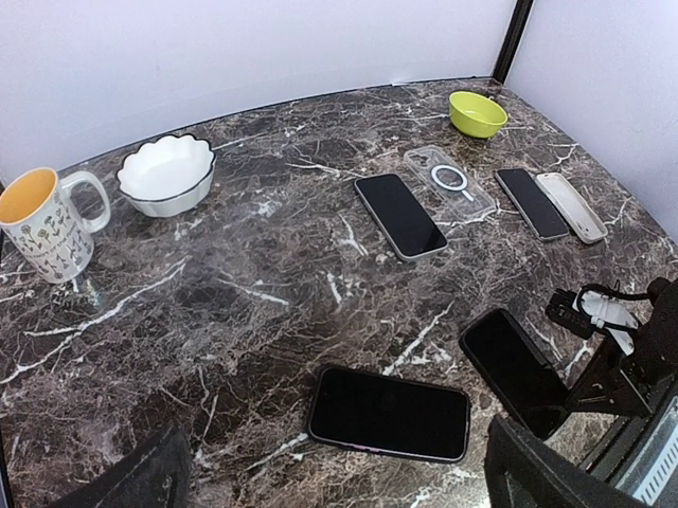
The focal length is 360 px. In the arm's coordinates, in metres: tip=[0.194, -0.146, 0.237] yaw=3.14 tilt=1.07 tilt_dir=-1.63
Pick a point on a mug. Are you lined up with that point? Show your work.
Mug: pixel (40, 221)
Where the gripper would land if lowered straight down: (309, 478)
Gap right in the picture ≈ -0.288 m
Gap up in the picture ≈ 0.192 m
Picture right, in the arm's axes = (cos(yaw), sin(yaw)) = (cos(3.14), sin(3.14)) = (-1.000, 0.002)
Picture up, in the arm's axes = (-sin(yaw), cos(yaw)) = (-0.002, -1.000)
Move = gap right × picture right + gap up × picture up = -0.288 × (-1.000, 0.002) + 0.192 × (-0.002, -1.000) = (0.288, -0.193) m
New position = tip + move = (0.194, -0.146) + (0.288, -0.193) = (0.482, -0.339) m
Distance to move = √(0.288² + (-0.193)²) = 0.347 m
Lined up (within 0.02 m)? 0.347 ≥ 0.02, so no
